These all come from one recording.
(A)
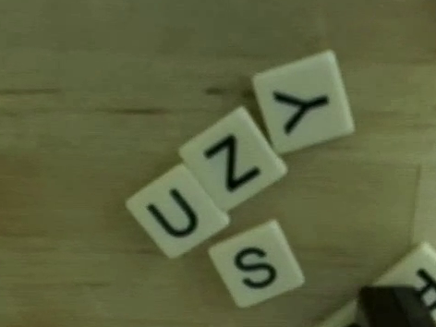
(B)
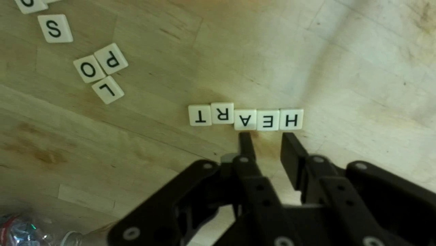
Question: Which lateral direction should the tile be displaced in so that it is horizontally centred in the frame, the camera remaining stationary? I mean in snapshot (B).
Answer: right

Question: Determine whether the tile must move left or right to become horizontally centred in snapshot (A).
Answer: left

